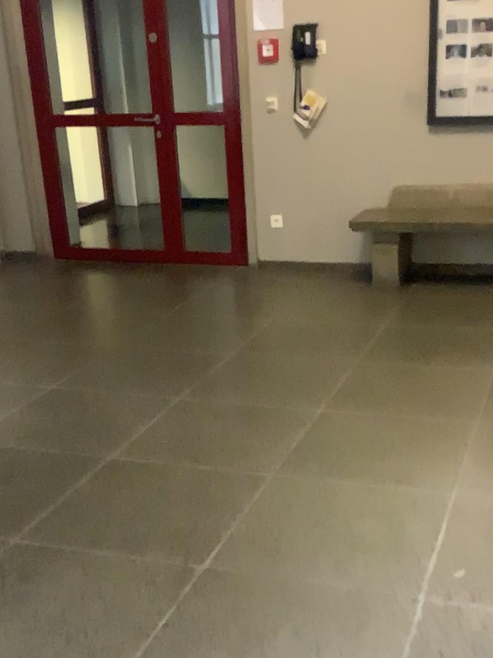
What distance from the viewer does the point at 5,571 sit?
9.33 ft

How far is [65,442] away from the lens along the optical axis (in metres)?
3.78

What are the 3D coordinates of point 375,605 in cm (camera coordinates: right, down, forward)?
(37, 79, 254)

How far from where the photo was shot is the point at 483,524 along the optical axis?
2.96m

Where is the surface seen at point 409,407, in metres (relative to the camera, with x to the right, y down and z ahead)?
(0.72, 0.34, 3.95)

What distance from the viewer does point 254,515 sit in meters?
3.10

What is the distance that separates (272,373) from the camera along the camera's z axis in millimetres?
4465

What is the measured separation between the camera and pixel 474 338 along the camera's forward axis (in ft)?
15.8

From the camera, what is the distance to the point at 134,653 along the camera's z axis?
2400mm

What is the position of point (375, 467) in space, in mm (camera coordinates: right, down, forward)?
(489, 524, 3398)

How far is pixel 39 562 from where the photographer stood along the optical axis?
2886 millimetres

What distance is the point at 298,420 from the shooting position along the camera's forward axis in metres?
3.88
